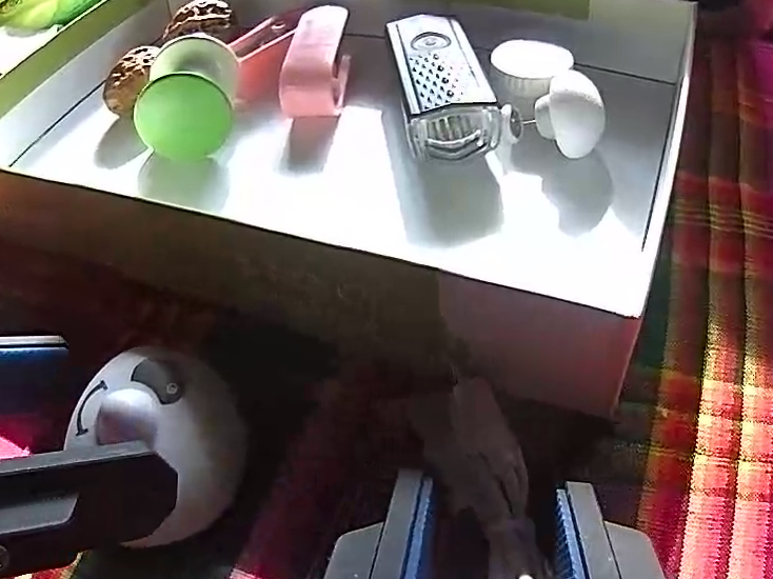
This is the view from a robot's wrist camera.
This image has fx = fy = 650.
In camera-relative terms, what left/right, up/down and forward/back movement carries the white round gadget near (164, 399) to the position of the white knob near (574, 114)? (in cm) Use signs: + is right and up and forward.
(9.1, 7.4, 5.6)
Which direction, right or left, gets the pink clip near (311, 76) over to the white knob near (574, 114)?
right
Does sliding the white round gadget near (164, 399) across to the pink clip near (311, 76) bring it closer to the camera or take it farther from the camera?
farther
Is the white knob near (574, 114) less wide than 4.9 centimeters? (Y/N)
Y
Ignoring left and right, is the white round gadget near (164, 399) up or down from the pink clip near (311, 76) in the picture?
down
